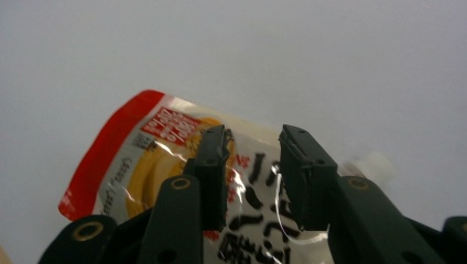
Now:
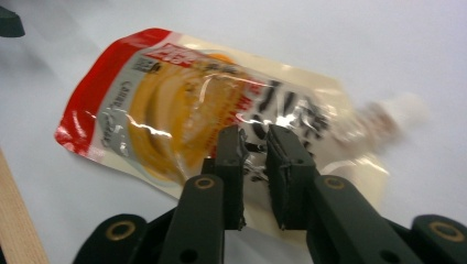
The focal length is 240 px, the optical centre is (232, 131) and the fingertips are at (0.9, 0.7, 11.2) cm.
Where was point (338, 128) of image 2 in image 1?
[138, 55]
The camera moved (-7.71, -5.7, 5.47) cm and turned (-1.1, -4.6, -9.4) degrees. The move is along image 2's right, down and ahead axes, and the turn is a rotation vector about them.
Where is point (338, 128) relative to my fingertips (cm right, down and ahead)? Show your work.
Same point in image 1: (138, 55)
Lens distortion: small
Corrected for the turn = (138, 55) rotated by (1.1, 4.6, 9.4) degrees = (173, 39)
Disparity in x = 173 - 338 = -165 px
Pixels from centre = 173 - 232 = -59 px
Depth = (focal length × move right - pixels from centre × move ahead) / disparity = (240 × (-7.71) - (-59) × 5.47) / (-165) = (-1850.4 - (-322.73)) / (-165) = -1527.67 / (-165) = 9.3 cm
Right of the camera = (x - centre x) × depth / focal length = (338 - 232) × 9.3 / 240 = 4.1 cm
Down from the camera = (y - centre y) × depth / focal length = (128 - 131) × 9.3 / 240 = -0.1 cm
From the fingertips = (right, down, depth) - fingertips = (4.1, -0.1, 9.3) - (0.9, 0.7, 11.2) = (3.2, -0.8, -1.9) cm
If I closed now, would that point be between the fingertips? maybe
